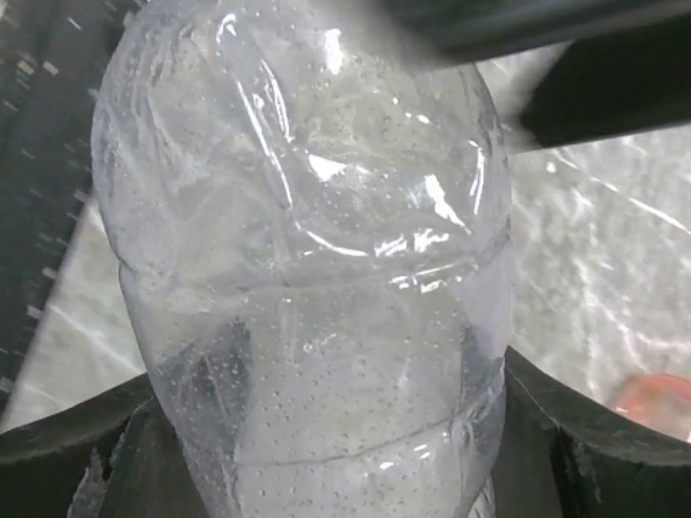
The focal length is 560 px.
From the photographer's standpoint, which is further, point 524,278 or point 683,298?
point 683,298

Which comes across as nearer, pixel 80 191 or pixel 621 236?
pixel 80 191

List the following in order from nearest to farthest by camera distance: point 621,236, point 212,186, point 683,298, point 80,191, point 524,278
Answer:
1. point 212,186
2. point 80,191
3. point 524,278
4. point 621,236
5. point 683,298

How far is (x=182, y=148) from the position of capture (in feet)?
0.223

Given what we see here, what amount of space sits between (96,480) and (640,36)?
12.7cm

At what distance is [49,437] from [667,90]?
132 millimetres

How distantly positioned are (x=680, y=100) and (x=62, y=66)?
271 millimetres

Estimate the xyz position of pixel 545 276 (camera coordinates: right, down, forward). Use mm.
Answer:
(140, 12, 385)

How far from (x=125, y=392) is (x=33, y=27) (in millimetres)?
245

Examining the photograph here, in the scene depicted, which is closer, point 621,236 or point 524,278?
point 524,278

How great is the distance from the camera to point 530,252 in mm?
379

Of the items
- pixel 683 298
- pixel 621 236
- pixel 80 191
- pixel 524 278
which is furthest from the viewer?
pixel 683 298

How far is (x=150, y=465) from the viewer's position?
90 mm

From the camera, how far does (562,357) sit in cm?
39.6

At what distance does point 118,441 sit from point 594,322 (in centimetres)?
38.9

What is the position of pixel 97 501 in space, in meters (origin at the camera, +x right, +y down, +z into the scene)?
(-0.032, 0.031, 0.073)

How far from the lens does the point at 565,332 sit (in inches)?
15.56

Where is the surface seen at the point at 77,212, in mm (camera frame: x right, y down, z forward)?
(-134, -23, 288)

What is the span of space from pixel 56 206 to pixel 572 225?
1.050 feet

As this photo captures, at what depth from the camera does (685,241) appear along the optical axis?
1.398ft

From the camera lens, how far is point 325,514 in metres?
0.075

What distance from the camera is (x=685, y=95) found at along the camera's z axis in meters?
0.116

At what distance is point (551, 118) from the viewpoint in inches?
5.34
